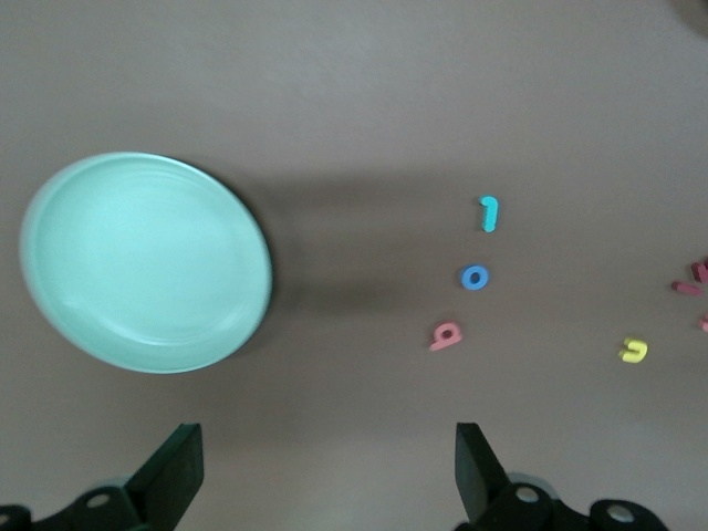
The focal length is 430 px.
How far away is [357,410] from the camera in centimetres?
45.8

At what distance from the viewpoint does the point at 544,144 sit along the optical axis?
376 mm

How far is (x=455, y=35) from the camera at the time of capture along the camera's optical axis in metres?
0.342

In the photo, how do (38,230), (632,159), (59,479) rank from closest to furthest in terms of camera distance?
(38,230) → (632,159) → (59,479)

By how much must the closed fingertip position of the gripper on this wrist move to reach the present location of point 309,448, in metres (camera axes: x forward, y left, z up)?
(0.306, 0.043, -0.134)

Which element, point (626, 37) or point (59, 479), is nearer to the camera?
point (626, 37)

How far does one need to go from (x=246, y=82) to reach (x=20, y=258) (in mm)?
257

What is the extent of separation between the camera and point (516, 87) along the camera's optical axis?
0.359m

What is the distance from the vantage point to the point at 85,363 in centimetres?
41.9

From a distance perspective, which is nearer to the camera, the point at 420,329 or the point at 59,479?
the point at 420,329

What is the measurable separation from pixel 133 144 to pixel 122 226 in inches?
2.79

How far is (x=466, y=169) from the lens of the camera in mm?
379

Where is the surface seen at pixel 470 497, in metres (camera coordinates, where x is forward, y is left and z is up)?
(0.131, -0.035, -0.070)

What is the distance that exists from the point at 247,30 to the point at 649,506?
69.1cm

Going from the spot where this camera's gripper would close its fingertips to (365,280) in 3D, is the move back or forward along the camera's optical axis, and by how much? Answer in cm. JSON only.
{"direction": "forward", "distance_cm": 24.4}

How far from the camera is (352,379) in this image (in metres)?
0.444

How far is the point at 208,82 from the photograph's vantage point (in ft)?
1.122

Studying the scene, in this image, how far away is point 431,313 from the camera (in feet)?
1.392

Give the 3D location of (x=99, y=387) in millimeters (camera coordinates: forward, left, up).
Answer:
(429, 261, -118)

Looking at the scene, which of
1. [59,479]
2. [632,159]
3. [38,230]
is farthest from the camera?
[59,479]

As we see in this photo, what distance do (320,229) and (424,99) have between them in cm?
14.2

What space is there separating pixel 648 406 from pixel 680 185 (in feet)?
0.821

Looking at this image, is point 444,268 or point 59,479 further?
point 59,479

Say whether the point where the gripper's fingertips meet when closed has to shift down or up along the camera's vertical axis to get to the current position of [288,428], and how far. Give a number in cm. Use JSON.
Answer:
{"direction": "down", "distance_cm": 10.8}

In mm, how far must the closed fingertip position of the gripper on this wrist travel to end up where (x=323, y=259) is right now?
246

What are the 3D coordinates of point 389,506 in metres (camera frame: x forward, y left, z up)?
(0.506, -0.039, -0.280)

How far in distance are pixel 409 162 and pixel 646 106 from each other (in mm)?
212
